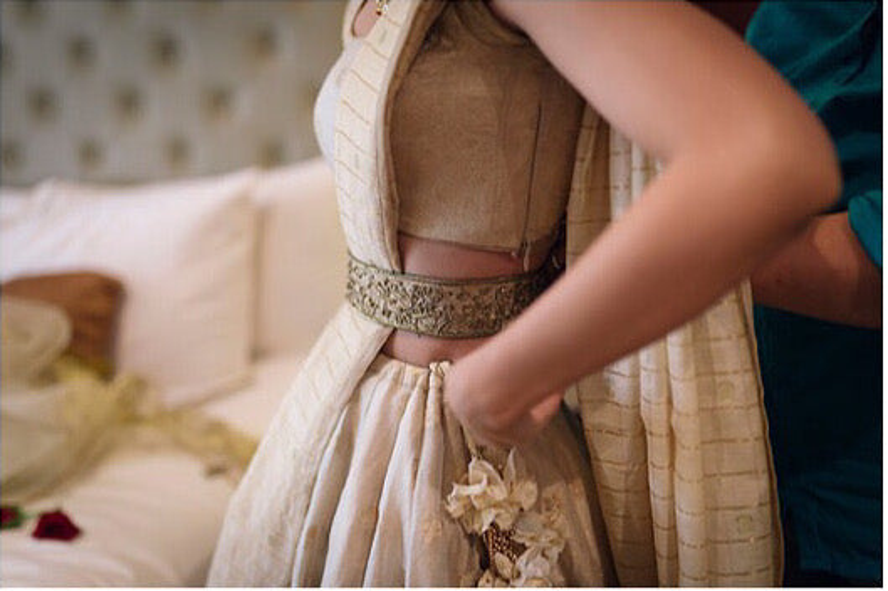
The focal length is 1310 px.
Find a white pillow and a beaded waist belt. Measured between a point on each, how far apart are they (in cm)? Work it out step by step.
White pillow: pixel (297, 256), depth ~ 263.0 cm
Beaded waist belt: pixel (442, 299), depth ~ 137.7 cm
Gap across the image ~ 30.3 cm
Depth gap = 263.0 - 137.7 = 125.3 cm
Straight-line distance = sqrt(gap across the image**2 + depth gap**2) = sqrt(30.3**2 + 125.3**2) = 128.9 cm
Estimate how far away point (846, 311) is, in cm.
140.7
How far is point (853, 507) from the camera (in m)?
1.54
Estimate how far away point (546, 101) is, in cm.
131.5
